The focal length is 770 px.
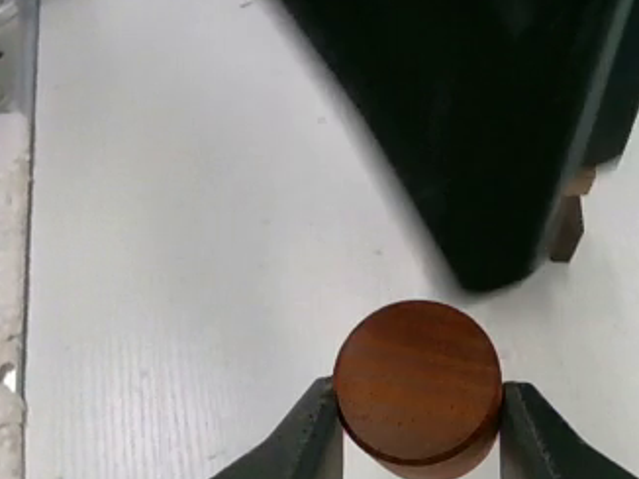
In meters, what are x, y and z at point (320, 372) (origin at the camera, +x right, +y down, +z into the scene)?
(0.001, 0.057, 0.332)

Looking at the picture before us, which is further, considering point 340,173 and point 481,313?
point 340,173

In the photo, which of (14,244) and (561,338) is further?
(14,244)

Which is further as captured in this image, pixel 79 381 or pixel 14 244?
pixel 14 244

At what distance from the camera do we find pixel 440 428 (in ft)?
0.427

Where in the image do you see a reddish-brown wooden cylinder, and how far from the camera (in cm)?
[416,387], 13.2 cm

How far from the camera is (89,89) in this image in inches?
16.75

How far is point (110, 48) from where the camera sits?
0.440 meters

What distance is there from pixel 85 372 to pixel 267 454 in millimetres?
255

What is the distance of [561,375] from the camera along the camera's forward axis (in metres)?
0.325

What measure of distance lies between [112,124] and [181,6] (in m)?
0.088

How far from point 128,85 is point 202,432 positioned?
0.197m

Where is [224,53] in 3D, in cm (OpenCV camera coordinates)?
(-5.0, -9.9, 43.4)

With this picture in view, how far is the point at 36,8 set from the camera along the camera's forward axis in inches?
18.04

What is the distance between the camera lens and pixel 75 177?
396 mm

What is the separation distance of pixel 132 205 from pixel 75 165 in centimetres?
3.9

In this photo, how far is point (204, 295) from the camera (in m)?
0.355

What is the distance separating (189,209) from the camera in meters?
0.380
